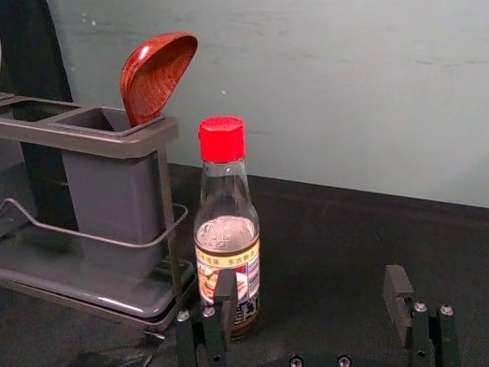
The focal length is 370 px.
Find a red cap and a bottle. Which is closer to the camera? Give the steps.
Red cap: pixel (221, 133), depth ≈ 22.2 cm
Bottle: pixel (227, 222), depth ≈ 24.9 cm
Comparison: 22.2 < 24.9
Closer: red cap
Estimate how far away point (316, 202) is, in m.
0.485
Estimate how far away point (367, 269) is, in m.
0.375
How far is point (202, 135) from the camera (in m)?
0.228
